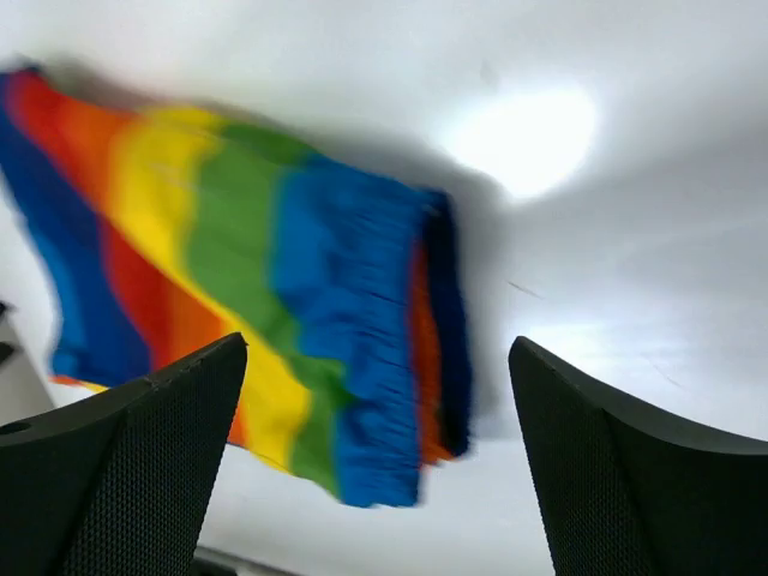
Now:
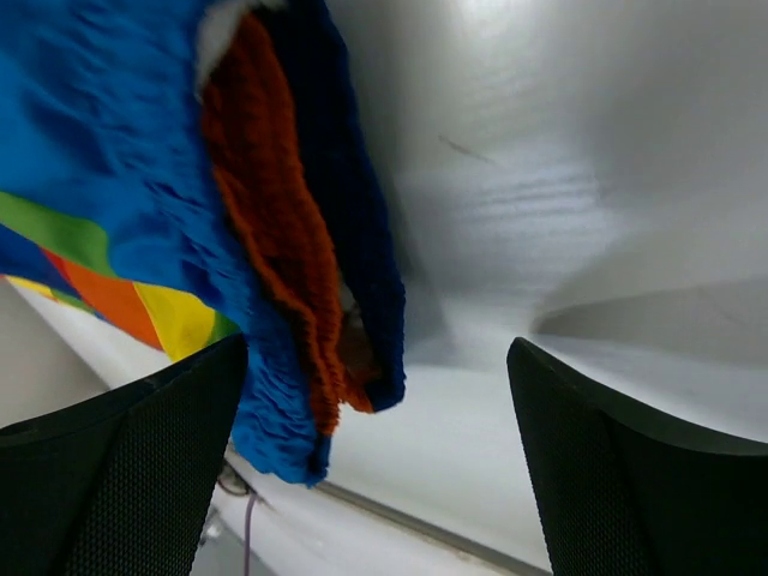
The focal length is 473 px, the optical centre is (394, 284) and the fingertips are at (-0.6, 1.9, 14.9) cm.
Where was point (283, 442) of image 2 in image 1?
[397, 471]
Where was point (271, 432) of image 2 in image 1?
[386, 466]
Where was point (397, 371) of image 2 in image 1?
[463, 428]
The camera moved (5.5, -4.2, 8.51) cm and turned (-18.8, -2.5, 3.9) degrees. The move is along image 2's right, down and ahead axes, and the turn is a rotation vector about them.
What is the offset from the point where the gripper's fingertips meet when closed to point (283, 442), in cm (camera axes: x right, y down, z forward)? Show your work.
Match in image 1: (397, 471)
Lens distortion: small
Without the rotation = (397, 471) rotated by (18.8, 2.5, -3.9) degrees = (424, 306)
Disparity in x = 424 - 283 = 141 px
Pixels from centre = 424 - 394 = 30 px
Depth = (focal length * move right - pixels from centre * move ahead) / disparity = (473 * 5.5 - 30 * 8.51) / 141 = (2601.5 - 255.3) / 141 = 2346.2 / 141 = 16.6 cm
Right of the camera = (x - centre x) * depth / focal length = (283 - 394) * 16.6 / 473 = -3.9 cm
Down from the camera = (y - centre y) * depth / focal length = (442 - 284) * 16.6 / 473 = 5.5 cm
From the fingertips = (right, down, depth) - fingertips = (-3.9, 5.5, 16.6) - (-0.6, 1.9, 14.9) = (-3.3, 3.6, 1.7) cm
Between the fingers? no
